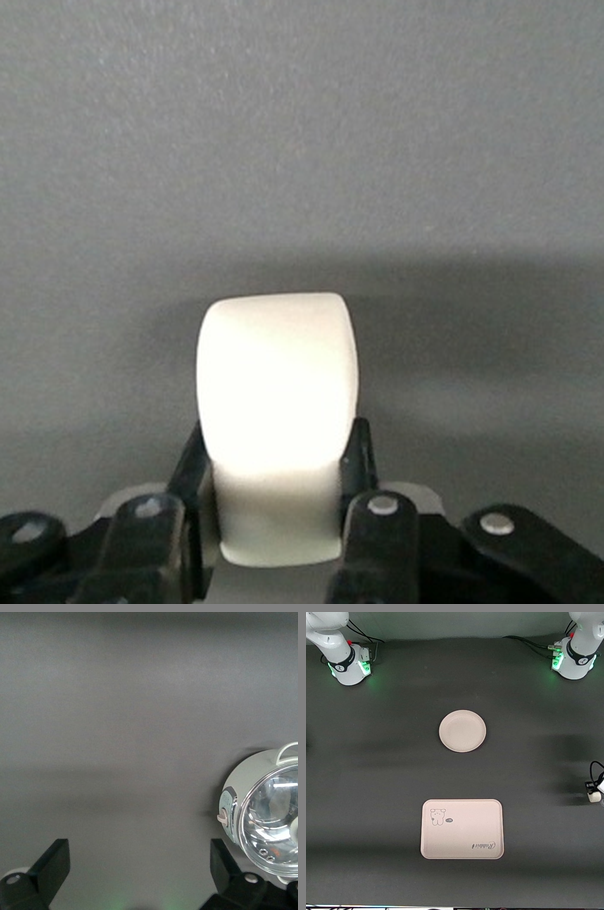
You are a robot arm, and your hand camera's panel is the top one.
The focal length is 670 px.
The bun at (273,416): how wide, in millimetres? 31 mm
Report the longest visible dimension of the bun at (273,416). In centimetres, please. 5.9 cm
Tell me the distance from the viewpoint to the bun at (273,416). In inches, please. 5.5 in
